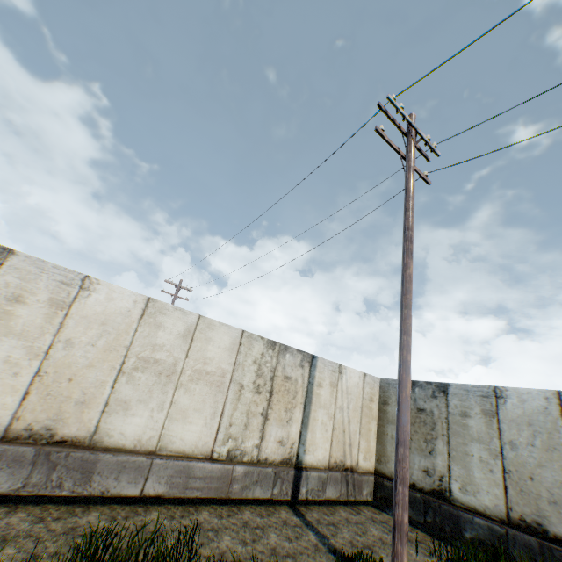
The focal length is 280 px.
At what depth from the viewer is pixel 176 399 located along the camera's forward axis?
239 inches

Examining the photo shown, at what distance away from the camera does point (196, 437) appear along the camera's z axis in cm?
614

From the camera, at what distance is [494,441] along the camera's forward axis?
6949 mm

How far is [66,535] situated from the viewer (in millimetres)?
3967

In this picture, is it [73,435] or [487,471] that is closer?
[73,435]

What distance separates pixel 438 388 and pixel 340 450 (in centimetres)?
347

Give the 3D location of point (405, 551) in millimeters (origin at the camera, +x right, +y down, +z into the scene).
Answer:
(1745, 3804, 3945)

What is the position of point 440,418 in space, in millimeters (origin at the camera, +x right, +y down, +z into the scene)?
(4591, 3958, 8094)

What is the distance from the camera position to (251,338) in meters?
7.44

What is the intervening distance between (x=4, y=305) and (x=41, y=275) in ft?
2.34

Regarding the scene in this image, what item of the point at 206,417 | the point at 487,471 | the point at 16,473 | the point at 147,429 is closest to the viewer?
the point at 16,473

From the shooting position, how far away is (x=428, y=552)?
611cm

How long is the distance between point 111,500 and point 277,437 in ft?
12.1

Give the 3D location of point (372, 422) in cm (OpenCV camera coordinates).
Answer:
(308, 476, 943)

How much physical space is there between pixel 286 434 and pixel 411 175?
23.8ft

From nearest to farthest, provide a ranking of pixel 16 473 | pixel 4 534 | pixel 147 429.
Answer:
pixel 4 534
pixel 16 473
pixel 147 429

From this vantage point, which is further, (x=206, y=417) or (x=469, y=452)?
(x=469, y=452)

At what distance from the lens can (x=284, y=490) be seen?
7043 mm

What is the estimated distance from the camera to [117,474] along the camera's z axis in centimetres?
518

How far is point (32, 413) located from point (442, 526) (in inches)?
372

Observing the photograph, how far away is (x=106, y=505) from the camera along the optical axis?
5.06 meters

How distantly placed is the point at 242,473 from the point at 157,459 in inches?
80.2

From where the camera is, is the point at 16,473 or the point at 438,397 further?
the point at 438,397
